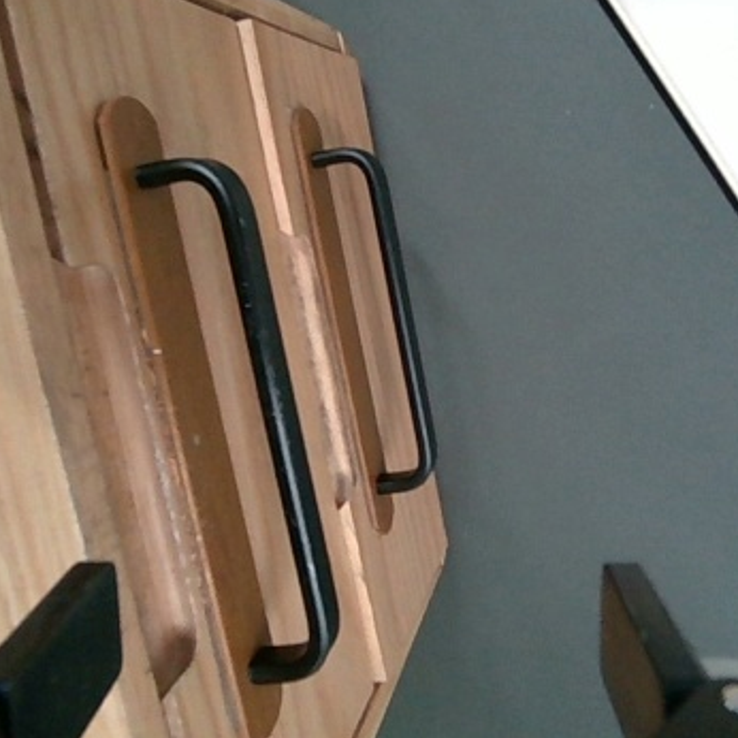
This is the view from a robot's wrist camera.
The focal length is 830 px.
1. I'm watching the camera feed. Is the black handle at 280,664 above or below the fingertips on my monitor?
Below
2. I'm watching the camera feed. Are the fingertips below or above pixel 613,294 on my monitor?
Below
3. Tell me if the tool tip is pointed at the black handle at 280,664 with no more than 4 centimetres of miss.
No
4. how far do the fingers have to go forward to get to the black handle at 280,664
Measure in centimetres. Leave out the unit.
10
